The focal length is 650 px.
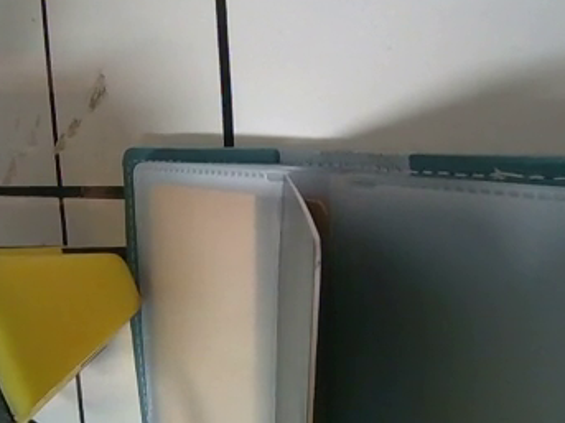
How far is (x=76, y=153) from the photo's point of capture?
0.215 meters

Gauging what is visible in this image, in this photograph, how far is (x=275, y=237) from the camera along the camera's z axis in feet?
0.425

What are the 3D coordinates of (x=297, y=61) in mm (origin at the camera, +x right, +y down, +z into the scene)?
(3, -30, 132)

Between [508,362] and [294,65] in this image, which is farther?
[294,65]

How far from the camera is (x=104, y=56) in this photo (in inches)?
7.65

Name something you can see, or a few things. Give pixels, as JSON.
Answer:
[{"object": "thin pale credit card", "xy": [305, 321]}]

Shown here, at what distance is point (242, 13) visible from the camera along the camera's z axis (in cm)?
14.4

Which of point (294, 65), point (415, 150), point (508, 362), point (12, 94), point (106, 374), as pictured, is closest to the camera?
point (508, 362)

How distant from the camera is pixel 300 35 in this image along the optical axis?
0.429ft

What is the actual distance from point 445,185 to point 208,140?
2.97 inches

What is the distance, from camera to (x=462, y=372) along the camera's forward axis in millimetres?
97

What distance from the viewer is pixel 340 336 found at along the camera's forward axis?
0.117 meters

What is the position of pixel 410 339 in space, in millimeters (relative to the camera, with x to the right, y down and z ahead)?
(21, 21, 104)

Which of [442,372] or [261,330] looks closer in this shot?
[442,372]

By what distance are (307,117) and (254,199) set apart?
0.020m

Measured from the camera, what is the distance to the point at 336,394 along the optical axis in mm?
118

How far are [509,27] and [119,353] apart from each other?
0.516ft
